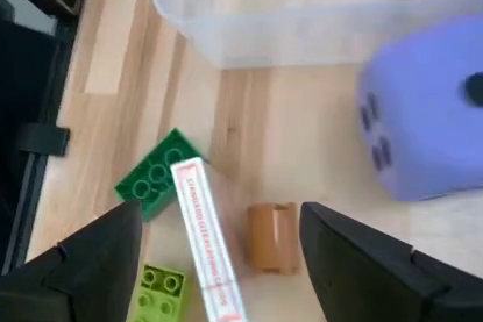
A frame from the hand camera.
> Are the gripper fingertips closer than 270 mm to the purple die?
yep
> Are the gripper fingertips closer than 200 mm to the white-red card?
yep
